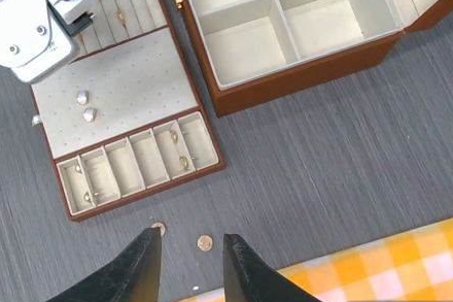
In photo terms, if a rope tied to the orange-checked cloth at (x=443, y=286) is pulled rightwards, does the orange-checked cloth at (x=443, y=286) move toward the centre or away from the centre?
away from the centre
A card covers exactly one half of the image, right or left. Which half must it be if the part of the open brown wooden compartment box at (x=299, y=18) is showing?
left
